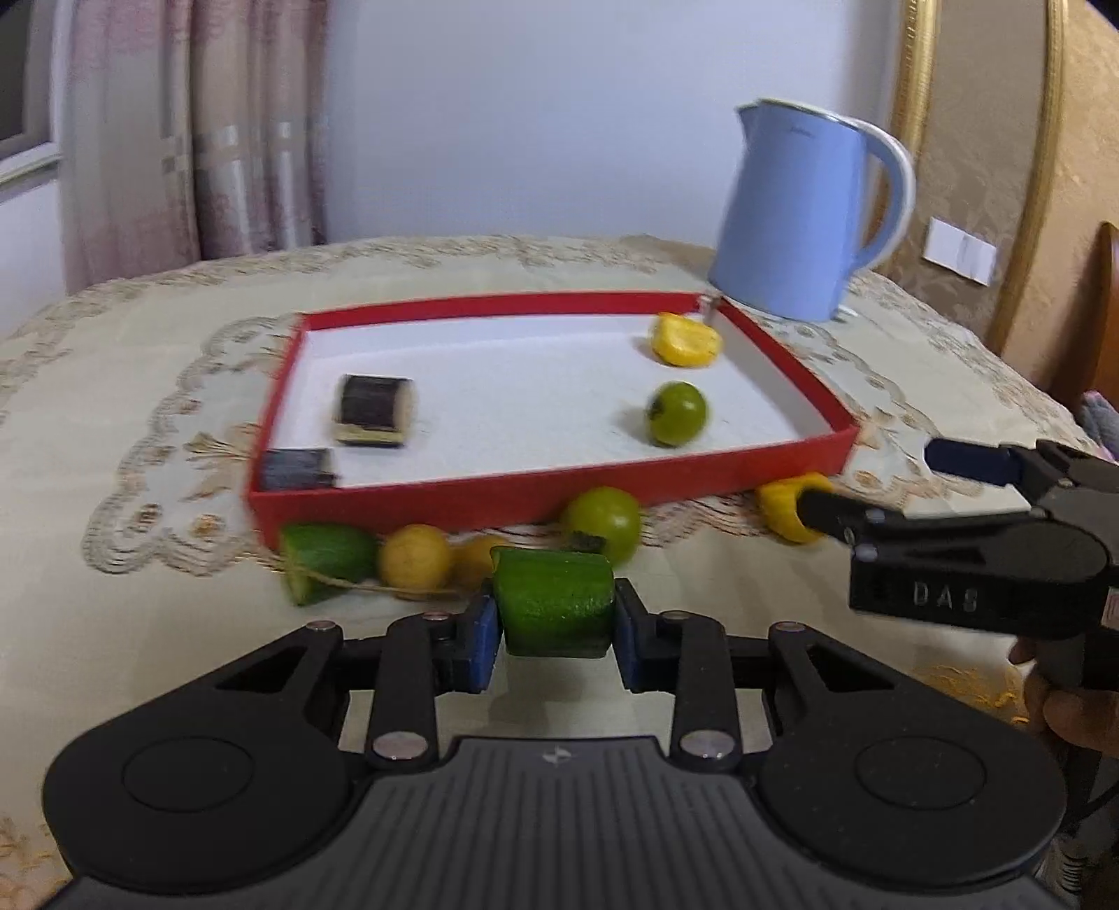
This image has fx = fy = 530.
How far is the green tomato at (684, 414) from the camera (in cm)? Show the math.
Physical span ≈ 3.4 cm
Edges: (646, 414), (708, 414)
Span in pixels = 708 - 646 = 62 px
Depth = focal length * physical span / span in pixels = 530 * 3.4 / 62 = 29.1 cm
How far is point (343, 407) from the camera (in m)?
0.241
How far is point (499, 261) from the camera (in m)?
0.525
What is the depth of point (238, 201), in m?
0.716
